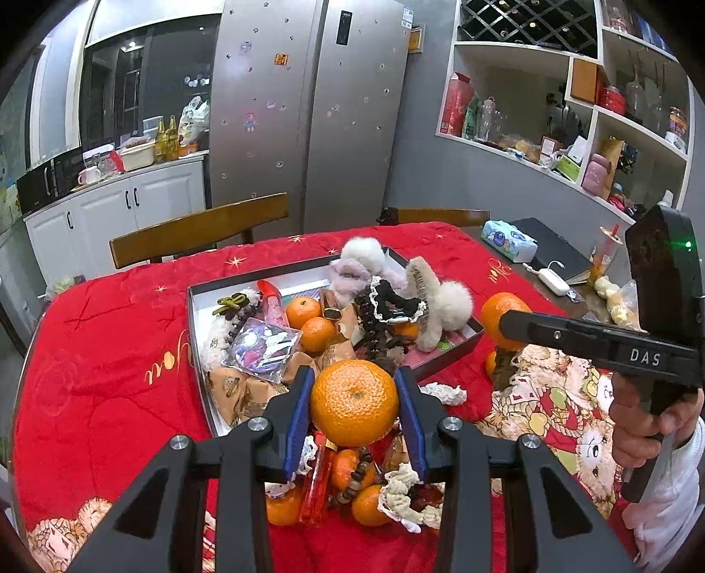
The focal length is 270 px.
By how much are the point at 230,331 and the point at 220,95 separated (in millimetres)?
1029

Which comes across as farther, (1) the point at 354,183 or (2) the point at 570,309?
(1) the point at 354,183

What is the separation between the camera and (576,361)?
1.060ft

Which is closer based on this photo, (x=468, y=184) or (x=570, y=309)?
(x=570, y=309)

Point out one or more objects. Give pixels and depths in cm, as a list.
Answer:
- grey wall (423, 146): 113.2 cm

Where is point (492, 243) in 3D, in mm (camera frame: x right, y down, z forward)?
(374, -156, 644)

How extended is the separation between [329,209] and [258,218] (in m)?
0.687

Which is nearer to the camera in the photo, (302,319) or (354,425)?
(354,425)

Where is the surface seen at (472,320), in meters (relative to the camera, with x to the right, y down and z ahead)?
(0.153, 0.023, 0.322)

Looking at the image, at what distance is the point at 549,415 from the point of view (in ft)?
0.814

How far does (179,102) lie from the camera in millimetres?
1070

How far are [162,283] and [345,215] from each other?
1138mm

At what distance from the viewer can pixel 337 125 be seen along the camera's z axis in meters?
1.038

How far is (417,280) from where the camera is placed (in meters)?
0.339

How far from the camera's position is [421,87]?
38.87 inches

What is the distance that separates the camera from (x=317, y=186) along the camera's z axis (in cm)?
119.6

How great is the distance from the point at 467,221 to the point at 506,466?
0.904 metres

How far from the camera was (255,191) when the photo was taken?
3.525 ft
